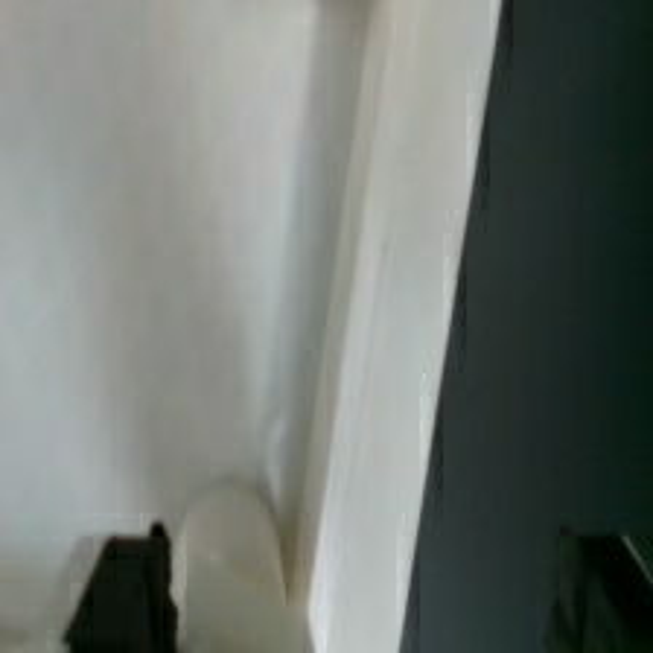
Along the viewing direction, how far away is the surface at [596, 336]? No need to be exact. 16 centimetres
Along the viewing direction, how far away is the surface at [123, 164]? No need to be exact. 12 centimetres
Along the viewing direction, how far away is the surface at [190, 491]? No need to be exact. 13 centimetres
